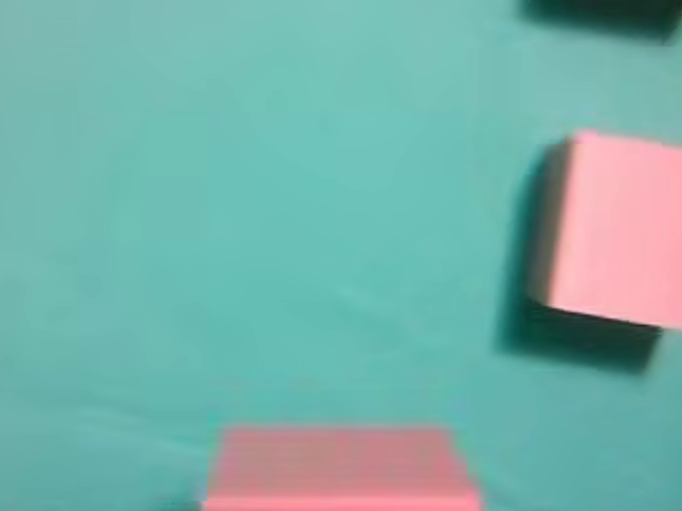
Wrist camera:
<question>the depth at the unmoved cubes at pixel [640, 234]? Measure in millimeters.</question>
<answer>173</answer>
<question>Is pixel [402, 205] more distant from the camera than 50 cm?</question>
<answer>no</answer>
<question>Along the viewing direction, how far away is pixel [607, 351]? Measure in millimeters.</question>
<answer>204</answer>
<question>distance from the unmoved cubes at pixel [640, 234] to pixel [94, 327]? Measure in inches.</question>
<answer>4.4</answer>
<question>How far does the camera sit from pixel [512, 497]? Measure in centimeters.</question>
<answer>20.7</answer>
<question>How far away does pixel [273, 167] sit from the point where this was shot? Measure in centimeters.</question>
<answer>20.3</answer>
